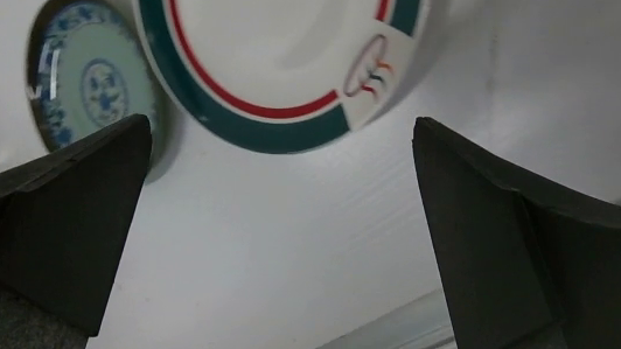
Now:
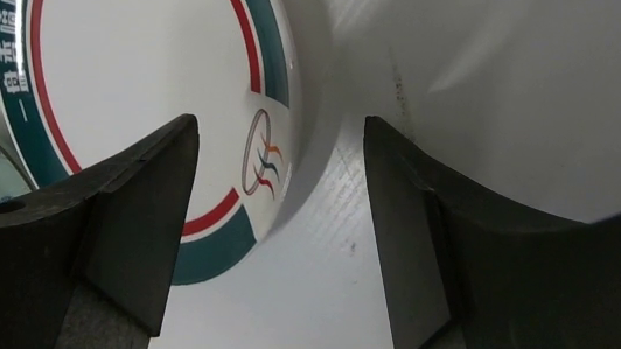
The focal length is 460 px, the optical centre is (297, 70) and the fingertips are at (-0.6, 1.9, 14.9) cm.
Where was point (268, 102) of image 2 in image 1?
[390, 30]
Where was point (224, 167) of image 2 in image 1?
[328, 71]
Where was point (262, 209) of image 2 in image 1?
[359, 109]
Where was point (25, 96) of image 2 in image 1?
out of view
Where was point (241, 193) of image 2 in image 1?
[340, 94]
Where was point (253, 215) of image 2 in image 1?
[350, 112]
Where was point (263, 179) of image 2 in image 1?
[366, 86]
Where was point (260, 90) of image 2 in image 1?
[384, 20]
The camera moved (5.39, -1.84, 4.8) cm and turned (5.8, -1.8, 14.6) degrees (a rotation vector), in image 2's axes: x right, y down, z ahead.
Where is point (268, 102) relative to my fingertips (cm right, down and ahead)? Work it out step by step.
Same point in image 1: (390, 30)
Lens distortion: small
Corrected for the turn = (390, 30) rotated by (-5.8, 1.8, -14.6) degrees = (397, 52)
Parallax in x = 397 − 268 = 129 px
Pixels from centre = 397 − 297 = 100 px
Depth = (focal length × move right − pixels from centre × move ahead) ÷ parallax = (460 × 5.39 − 100 × 4.8) ÷ 129 = (2479.4 − 480) ÷ 129 = 1999.4 ÷ 129 = 15.5 cm
Right of the camera = (x − centre x) × depth ÷ focal length = (268 − 297) × 15.5 ÷ 460 = -1.0 cm
Down from the camera = (y − centre y) × depth ÷ focal length = (102 − 70) × 15.5 ÷ 460 = 1.1 cm
Offset = (right, down, depth) − fingertips = (-1.0, 1.1, 15.5) − (-0.6, 1.9, 14.9) = (-0.4, -0.8, 0.6) cm
Would closing now pinch that exact spot? maybe
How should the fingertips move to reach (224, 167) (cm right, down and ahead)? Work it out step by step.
Same point in image 1: (328, 71)
Lens distortion: small
Corrected for the turn = (328, 71) rotated by (-5.8, 1.8, -14.6) degrees = (348, 108)
Parallax in x = 348 − 224 = 124 px
Pixels from centre = 348 − 297 = 51 px
Depth = (focal length × move right − pixels from centre × move ahead) ÷ parallax = (460 × 5.39 − 51 × 4.8) ÷ 124 = (2479.4 − 244.8) ÷ 124 = 2234.6 ÷ 124 = 18.0 cm
Right of the camera = (x − centre x) × depth ÷ focal length = (224 − 297) × 18.0 ÷ 460 = -2.9 cm
Down from the camera = (y − centre y) × depth ÷ focal length = (167 − 70) × 18.0 ÷ 460 = 3.8 cm
Offset = (right, down, depth) − fingertips = (-2.9, 3.8, 18.0) − (-0.6, 1.9, 14.9) = (-2.3, 1.9, 3.1) cm
Would closing now pinch that exact spot? no
